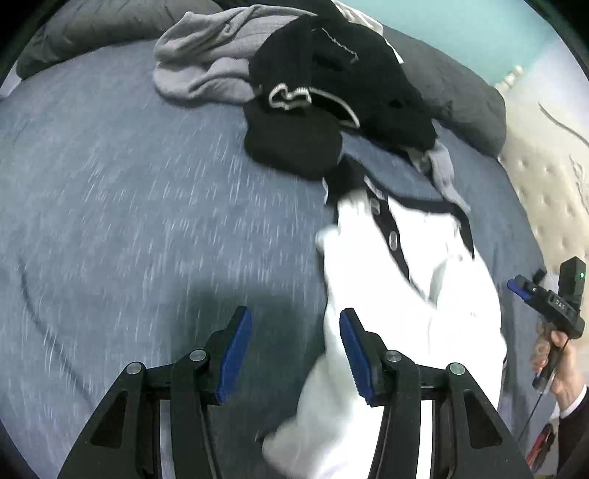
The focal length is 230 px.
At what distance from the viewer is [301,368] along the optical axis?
0.143 meters

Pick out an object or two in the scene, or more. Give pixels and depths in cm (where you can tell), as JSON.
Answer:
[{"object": "grey sweatshirt", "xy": [206, 55]}, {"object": "blue bedspread", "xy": [110, 184], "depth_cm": 14.1}]

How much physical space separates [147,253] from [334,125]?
240 millimetres

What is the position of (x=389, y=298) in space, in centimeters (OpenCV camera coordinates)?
(8.2, 4.1, 18.2)

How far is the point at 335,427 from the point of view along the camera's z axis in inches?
4.34

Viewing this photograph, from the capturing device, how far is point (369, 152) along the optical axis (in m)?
0.294

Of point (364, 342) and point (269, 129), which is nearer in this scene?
point (364, 342)

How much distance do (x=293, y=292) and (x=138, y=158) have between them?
0.604ft

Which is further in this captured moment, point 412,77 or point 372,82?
point 412,77

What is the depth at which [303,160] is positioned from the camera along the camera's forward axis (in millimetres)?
209

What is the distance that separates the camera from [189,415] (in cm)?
4.4

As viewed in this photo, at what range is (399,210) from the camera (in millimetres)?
240

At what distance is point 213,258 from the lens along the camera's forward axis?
152 mm

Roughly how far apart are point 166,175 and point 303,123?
149 millimetres

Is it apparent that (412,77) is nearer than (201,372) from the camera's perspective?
No

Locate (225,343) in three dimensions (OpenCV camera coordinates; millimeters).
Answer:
(-26, 35, 77)

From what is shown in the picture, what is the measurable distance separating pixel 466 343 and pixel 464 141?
773 mm

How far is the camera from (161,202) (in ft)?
0.502
